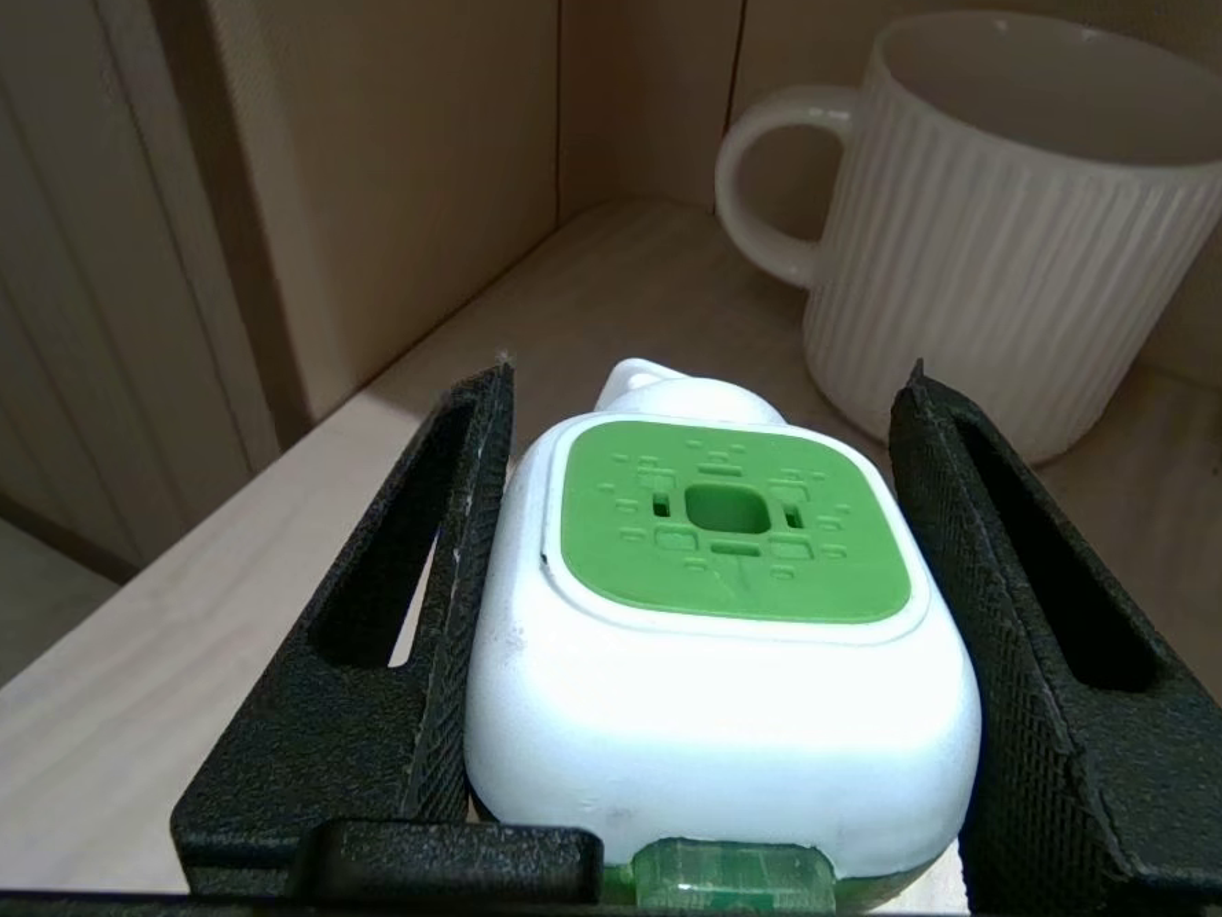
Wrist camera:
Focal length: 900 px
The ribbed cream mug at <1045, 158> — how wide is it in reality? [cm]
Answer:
11.6cm
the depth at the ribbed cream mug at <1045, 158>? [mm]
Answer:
194mm
